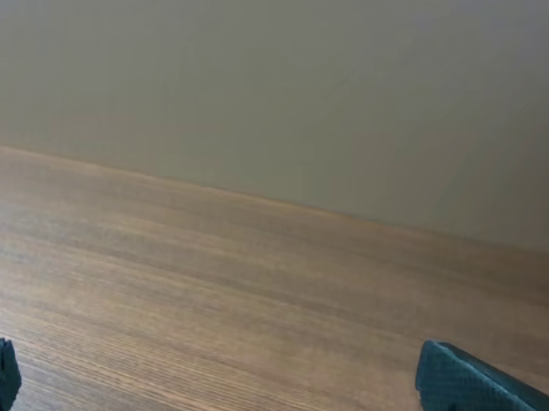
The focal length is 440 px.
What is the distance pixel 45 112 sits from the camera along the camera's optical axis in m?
0.64

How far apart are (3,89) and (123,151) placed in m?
0.22

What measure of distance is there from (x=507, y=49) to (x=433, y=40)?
0.254 ft

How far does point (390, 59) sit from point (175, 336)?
1.312ft

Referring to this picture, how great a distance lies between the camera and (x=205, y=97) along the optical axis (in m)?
0.59

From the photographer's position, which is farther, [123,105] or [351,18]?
[123,105]

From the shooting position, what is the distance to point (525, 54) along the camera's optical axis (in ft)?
1.69

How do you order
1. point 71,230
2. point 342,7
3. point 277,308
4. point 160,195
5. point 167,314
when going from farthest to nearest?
point 160,195 > point 342,7 > point 71,230 > point 277,308 > point 167,314

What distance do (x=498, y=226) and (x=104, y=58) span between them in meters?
0.58

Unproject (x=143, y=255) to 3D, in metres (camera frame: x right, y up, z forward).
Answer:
(-0.142, -0.055, 0.458)

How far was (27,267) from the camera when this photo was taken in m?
0.41

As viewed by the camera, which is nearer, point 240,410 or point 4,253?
point 240,410

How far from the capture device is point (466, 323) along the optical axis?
44.6 centimetres

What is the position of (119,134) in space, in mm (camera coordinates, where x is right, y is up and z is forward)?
(-236, 107, 638)

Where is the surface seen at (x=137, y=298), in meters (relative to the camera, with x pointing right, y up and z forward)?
(-0.127, -0.087, 0.393)

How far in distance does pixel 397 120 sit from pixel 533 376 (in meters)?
0.31

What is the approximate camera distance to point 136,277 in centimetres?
42.2

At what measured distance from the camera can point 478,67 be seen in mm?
526

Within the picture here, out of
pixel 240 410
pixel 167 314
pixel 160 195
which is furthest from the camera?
pixel 160 195

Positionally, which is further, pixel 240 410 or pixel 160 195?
pixel 160 195

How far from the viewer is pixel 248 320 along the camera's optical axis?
1.290ft

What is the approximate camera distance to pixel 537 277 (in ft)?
1.80

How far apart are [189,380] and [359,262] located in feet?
0.86
